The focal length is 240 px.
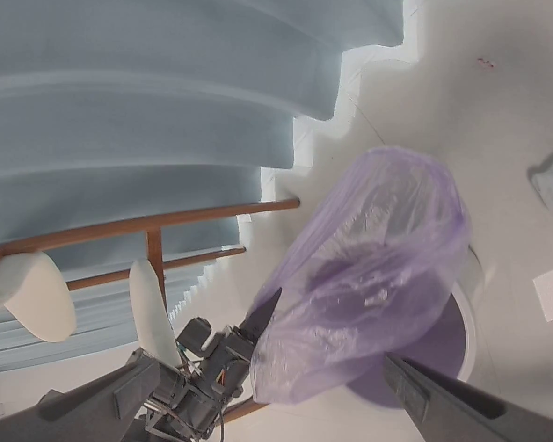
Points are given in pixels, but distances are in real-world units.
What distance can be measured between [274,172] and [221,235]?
295mm

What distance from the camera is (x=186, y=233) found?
2.540 feet

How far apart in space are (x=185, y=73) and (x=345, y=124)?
373 millimetres

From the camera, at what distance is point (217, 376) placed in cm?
25.8

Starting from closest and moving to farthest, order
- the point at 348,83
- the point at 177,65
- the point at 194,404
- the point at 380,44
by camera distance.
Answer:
the point at 194,404 → the point at 177,65 → the point at 380,44 → the point at 348,83

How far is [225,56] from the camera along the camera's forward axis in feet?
1.08

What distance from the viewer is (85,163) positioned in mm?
342

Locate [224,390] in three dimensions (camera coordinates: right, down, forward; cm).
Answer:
(-6.5, 21.0, 25.6)

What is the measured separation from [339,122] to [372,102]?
0.10m

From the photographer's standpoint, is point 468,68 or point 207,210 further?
point 207,210

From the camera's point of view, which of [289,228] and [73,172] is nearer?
[73,172]

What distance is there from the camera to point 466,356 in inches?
6.46

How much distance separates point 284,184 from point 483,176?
514mm

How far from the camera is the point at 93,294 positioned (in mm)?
846

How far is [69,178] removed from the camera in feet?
1.43

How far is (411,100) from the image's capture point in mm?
412

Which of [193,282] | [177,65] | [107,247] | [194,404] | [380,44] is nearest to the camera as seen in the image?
[194,404]

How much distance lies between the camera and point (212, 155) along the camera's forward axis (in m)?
0.50

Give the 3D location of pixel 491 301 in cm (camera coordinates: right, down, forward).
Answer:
(36.5, 12.5, 31.1)

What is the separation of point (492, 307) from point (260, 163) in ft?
1.86

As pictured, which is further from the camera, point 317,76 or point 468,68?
point 317,76

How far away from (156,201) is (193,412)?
0.49m

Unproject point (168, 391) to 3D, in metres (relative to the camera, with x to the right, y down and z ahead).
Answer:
(-0.132, 0.204, 0.236)
